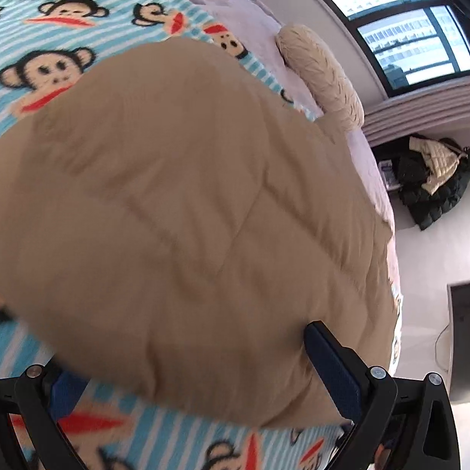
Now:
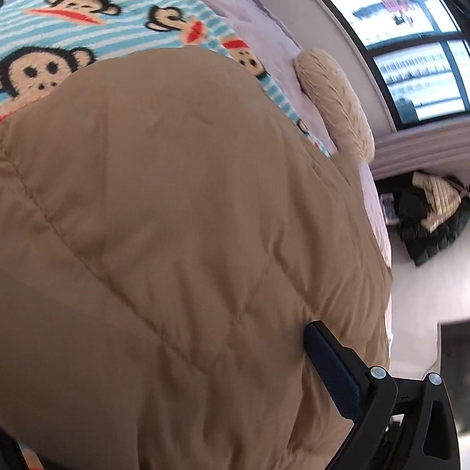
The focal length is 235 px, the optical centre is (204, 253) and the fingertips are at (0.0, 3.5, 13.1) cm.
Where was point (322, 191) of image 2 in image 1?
[303, 141]
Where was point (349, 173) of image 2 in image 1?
[335, 134]
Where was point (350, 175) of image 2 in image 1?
[336, 135]
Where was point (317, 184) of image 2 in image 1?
[297, 136]
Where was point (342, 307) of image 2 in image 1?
[338, 234]
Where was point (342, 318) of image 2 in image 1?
[340, 244]
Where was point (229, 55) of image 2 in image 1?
[211, 40]
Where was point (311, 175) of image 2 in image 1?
[291, 130]
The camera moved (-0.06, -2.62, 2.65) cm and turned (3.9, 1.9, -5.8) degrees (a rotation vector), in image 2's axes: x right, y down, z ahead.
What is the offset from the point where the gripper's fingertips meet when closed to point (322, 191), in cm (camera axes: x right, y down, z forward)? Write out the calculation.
Same point in image 1: (303, 141)
Lens distortion: too large to triangulate
Estimated depth ~ 11.4 cm
Right of the camera ~ 6.4 cm
Down from the camera ~ -3.4 cm
Offset = (right, down, depth) - fingertips = (6.4, -3.4, 11.4) - (0.0, 3.5, 13.1) = (6.4, -6.9, -1.7) cm
Between the fingers? no
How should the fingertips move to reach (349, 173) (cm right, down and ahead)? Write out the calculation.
Same point in image 1: (335, 134)
Lens distortion: too large to triangulate
Estimated depth ~ 21.6 cm
Right of the camera ~ 16.2 cm
Down from the camera ~ -8.9 cm
Offset = (right, down, depth) - fingertips = (16.2, -8.9, 21.6) - (0.0, 3.5, 13.1) = (16.2, -12.4, 8.5) cm
Between the fingers? no
